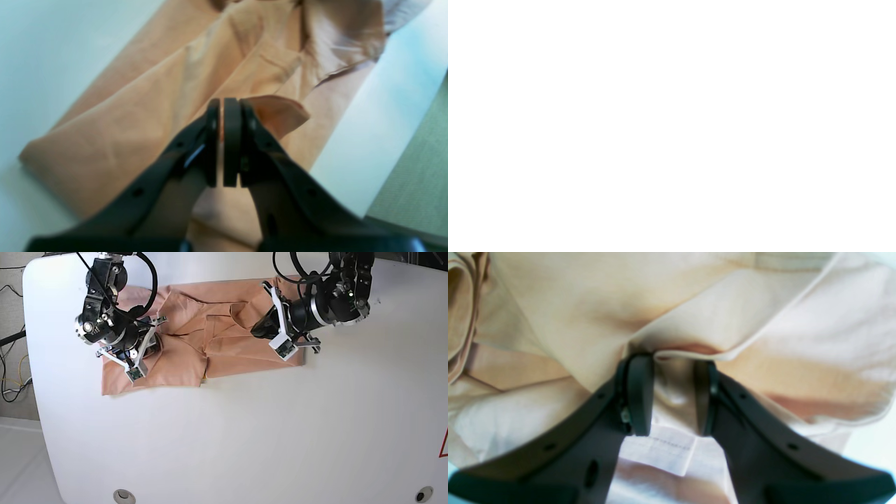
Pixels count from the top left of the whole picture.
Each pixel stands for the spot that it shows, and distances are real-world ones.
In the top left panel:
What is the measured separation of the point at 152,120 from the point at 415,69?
0.278 m

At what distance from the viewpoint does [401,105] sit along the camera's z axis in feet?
0.687

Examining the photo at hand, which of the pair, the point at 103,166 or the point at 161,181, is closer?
the point at 161,181

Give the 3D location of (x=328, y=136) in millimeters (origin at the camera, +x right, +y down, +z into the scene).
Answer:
(97, 9, 189)

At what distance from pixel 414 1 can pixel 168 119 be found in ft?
0.970

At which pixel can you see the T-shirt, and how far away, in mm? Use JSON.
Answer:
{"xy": [140, 111], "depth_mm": 163}

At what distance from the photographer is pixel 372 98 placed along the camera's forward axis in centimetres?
20.5

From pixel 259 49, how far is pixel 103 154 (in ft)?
0.495

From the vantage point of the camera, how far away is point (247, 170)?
0.098 metres

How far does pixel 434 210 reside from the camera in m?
1.022

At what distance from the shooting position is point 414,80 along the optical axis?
0.710 ft

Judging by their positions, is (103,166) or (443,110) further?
(443,110)

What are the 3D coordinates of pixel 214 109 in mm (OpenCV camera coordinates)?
(-5, -9, 105)

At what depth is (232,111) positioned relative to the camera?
0.102 meters

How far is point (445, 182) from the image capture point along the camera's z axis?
1058 millimetres

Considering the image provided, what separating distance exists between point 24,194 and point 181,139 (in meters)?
0.149

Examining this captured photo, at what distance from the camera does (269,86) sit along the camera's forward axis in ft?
0.581

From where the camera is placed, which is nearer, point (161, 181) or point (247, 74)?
point (161, 181)
